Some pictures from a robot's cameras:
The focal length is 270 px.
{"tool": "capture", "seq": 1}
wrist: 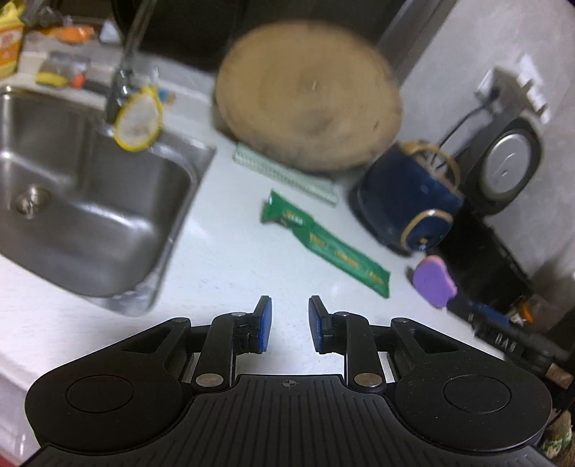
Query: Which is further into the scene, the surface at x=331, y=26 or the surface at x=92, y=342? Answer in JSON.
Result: {"estimate": "surface at x=331, y=26"}
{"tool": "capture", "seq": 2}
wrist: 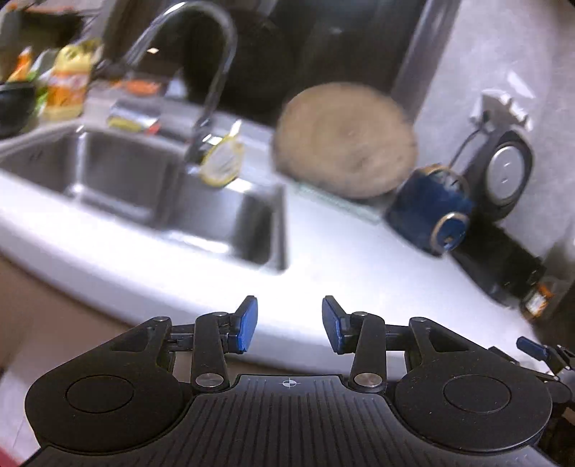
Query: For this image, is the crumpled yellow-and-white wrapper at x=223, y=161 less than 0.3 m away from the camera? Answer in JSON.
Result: {"estimate": false}
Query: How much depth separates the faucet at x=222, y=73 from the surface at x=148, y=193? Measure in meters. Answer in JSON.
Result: {"estimate_m": 0.129}
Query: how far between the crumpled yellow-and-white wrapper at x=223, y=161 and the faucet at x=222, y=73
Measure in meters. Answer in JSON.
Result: {"estimate_m": 0.219}
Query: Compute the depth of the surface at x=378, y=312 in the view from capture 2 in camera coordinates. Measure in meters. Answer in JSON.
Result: {"estimate_m": 0.356}
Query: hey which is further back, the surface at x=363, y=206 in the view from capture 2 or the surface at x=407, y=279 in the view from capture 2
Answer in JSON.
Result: {"estimate": "surface at x=363, y=206 in the view from capture 2"}
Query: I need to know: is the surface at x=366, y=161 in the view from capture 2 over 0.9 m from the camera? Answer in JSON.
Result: {"estimate": false}
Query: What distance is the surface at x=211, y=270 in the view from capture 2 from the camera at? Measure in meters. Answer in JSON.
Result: {"estimate_m": 0.303}
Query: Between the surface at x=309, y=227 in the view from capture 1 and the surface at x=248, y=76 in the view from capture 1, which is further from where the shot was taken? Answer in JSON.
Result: {"estimate": "surface at x=248, y=76 in the view from capture 1"}
